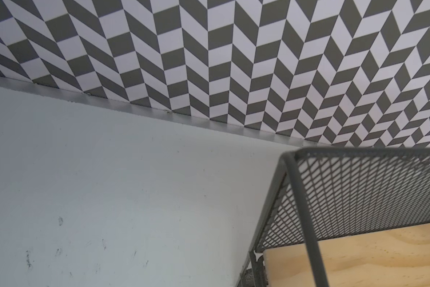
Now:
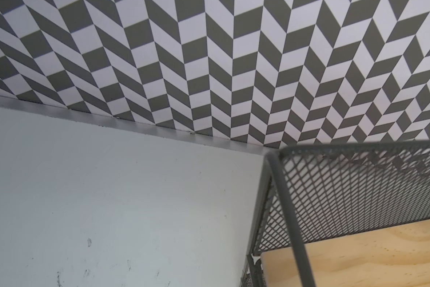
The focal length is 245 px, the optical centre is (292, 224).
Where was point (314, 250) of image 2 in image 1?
hidden
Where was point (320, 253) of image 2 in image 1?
hidden
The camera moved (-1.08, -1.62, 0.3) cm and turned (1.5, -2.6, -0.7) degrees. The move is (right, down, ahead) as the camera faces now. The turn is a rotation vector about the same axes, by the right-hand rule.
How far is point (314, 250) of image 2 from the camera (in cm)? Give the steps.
Same point in image 1: hidden, so can't triangulate
Estimated depth ~ 16.2 cm
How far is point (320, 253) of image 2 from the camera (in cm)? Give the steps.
Same point in image 1: hidden, so can't triangulate
Estimated depth ~ 16.3 cm
